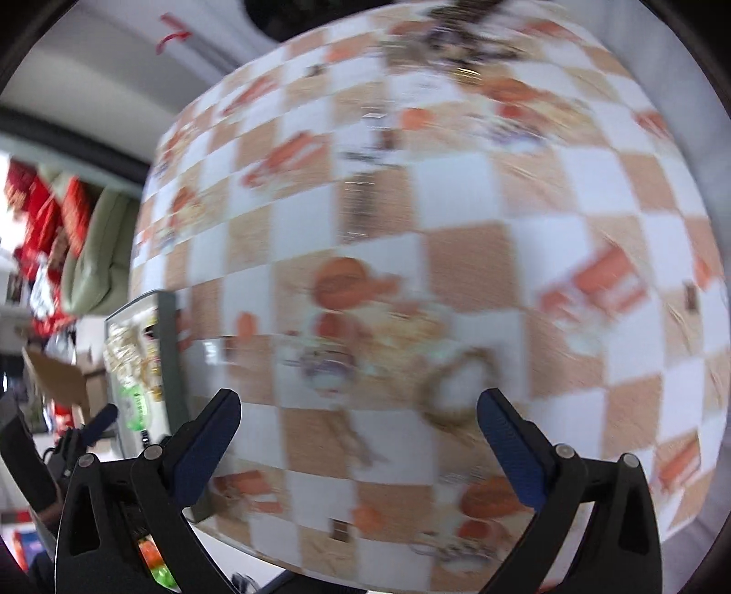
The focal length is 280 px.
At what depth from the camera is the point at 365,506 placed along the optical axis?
0.193 metres

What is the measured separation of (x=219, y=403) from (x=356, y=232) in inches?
6.54

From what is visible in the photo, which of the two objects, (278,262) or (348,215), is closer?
(348,215)

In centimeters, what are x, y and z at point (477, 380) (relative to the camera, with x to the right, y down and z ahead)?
(8.1, 4.7, 17.5)

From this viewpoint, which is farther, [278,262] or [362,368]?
[278,262]

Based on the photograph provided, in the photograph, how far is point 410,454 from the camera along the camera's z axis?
186mm

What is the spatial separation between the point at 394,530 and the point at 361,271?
218 millimetres

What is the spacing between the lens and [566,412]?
0.148m

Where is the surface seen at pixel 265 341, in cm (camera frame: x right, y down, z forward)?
(-8.3, 2.7, 24.0)

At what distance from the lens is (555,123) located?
15.9cm

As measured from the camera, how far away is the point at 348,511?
0.197 meters

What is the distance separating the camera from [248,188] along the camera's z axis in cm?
26.8

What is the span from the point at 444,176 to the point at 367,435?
21.0cm

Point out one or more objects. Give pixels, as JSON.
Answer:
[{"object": "woven golden bracelet", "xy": [452, 393]}]

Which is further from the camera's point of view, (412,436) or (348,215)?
(348,215)

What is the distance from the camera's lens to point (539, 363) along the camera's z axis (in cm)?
16.0

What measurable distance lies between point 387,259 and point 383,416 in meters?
0.117

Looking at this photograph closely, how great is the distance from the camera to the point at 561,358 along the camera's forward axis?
15.4 centimetres
